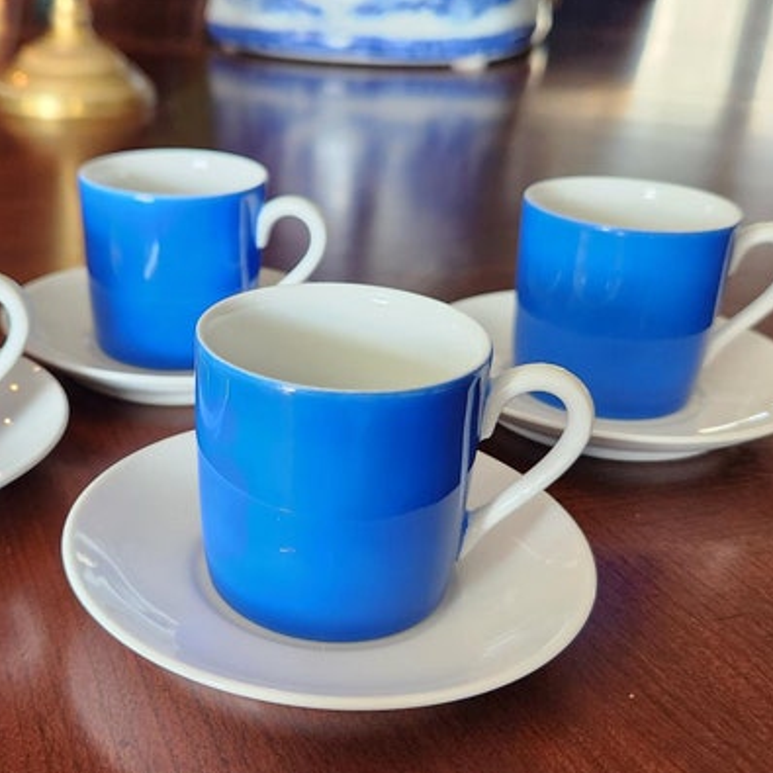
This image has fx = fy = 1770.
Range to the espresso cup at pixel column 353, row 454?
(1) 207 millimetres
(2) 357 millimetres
2
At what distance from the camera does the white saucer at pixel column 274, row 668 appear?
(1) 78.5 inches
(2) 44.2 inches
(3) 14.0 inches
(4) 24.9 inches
3
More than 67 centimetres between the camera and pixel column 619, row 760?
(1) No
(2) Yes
1
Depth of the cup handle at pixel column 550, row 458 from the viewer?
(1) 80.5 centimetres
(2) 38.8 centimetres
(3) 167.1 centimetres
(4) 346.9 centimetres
2
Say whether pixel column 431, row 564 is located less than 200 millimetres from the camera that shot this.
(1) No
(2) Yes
1
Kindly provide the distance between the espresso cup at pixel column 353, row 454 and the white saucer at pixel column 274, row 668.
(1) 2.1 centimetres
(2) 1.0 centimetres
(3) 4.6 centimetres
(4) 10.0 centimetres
3
